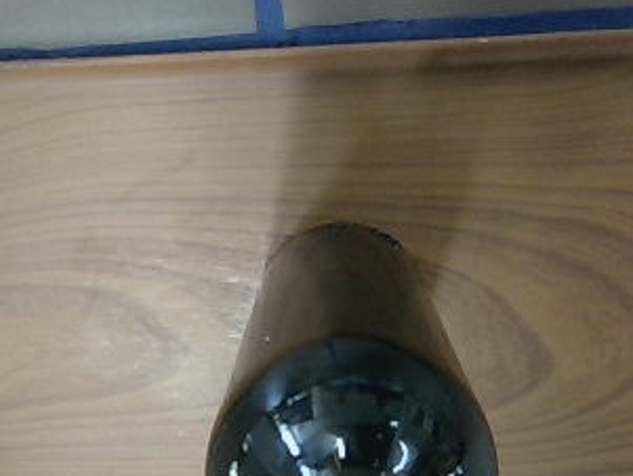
Input: How much distance separates the camera from pixel (137, 342)? Use cm.
Output: 39.1 centimetres
Input: Quick one: depth of pixel (232, 81)? Use cm.
Output: 36.5 centimetres
Input: Please verify whether the lens is less than 100 centimetres from pixel (116, 441). True or false?
Output: true
Input: Checking: how far is pixel (89, 38) from my camera right now? Use cm.
Output: 36.4 centimetres
Input: Find the depth of pixel (19, 264). Use cm.
Output: 38.3 centimetres
